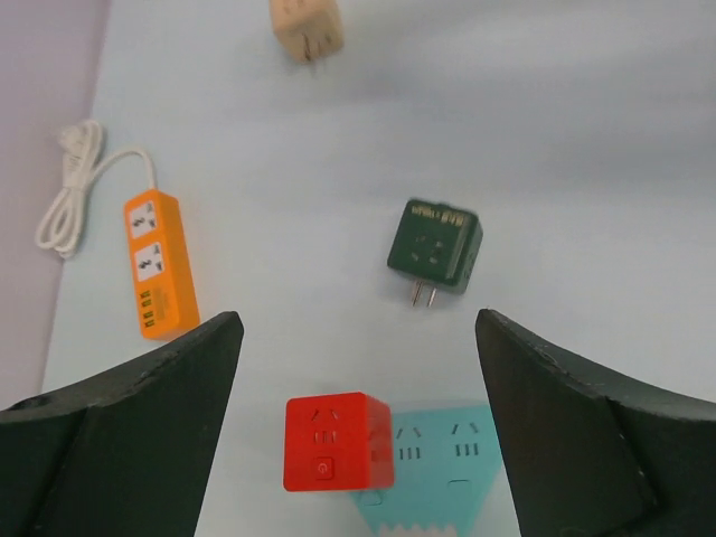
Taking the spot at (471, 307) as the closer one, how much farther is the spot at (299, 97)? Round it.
Roughly 10 cm.
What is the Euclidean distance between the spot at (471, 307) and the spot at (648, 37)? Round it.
Roughly 26 cm.
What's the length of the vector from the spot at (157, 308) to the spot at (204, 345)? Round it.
Roughly 35 cm.
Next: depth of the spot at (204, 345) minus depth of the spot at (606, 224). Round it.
Roughly -21 cm.
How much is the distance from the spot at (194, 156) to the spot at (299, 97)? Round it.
Roughly 14 cm.
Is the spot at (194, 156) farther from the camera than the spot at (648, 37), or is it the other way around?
The spot at (194, 156).
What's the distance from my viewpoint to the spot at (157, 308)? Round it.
Roughly 43 cm.
